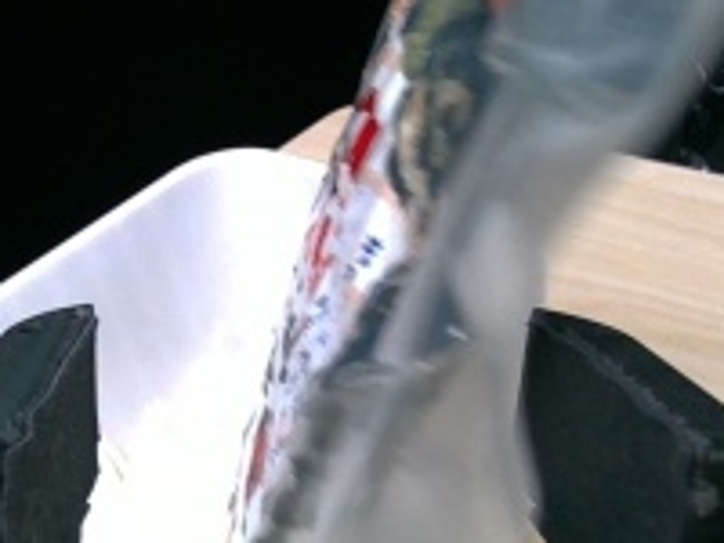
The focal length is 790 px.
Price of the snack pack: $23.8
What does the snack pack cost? The snack pack costs $23.8.
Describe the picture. A blurry, shiny plastic package with printed markings sits between two dark gripper fingers, with a white container and a light wooden surface behind it.
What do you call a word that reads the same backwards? A palindrome
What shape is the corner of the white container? Rounded
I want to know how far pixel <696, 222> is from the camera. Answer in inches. 14.0
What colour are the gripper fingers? Black
